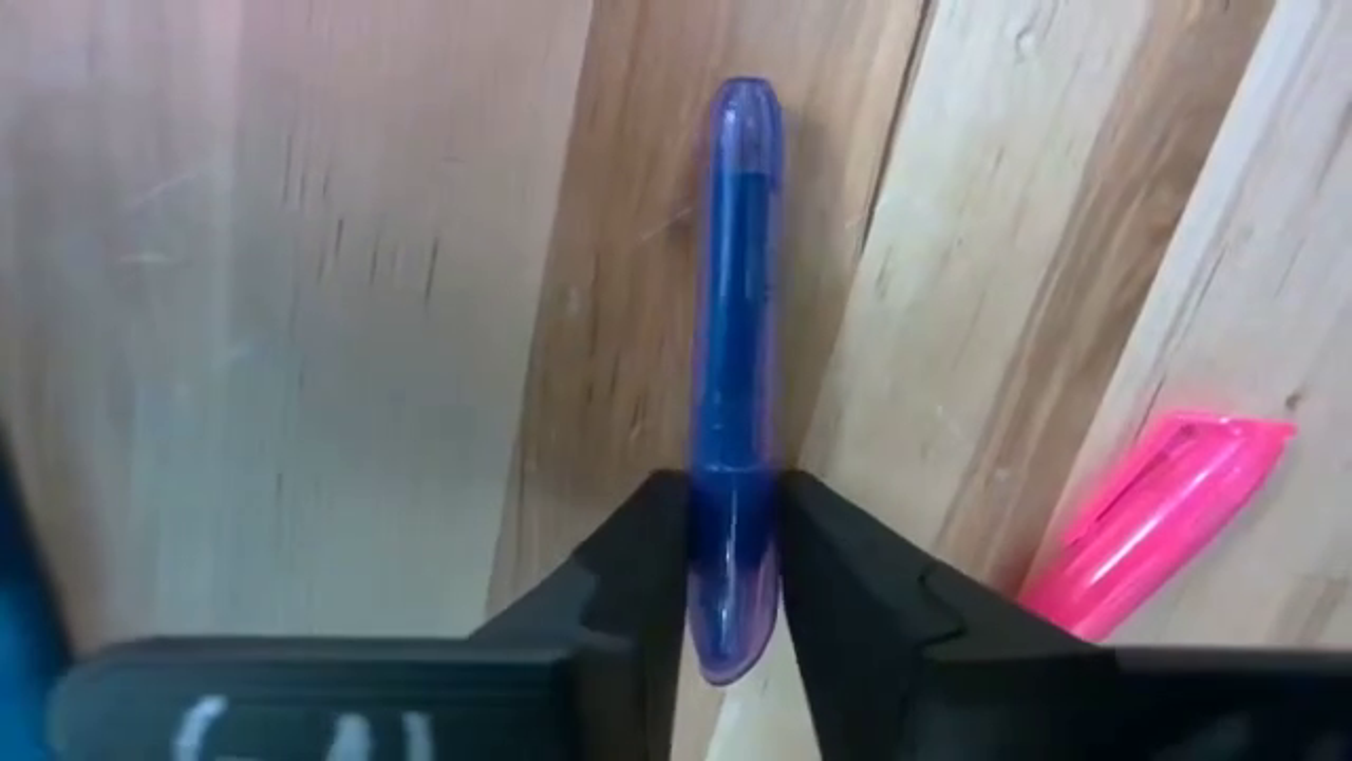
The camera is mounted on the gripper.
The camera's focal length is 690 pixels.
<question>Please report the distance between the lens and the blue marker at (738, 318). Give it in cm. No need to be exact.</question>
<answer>8</answer>
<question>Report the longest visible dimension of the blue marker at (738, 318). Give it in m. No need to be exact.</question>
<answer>0.08</answer>
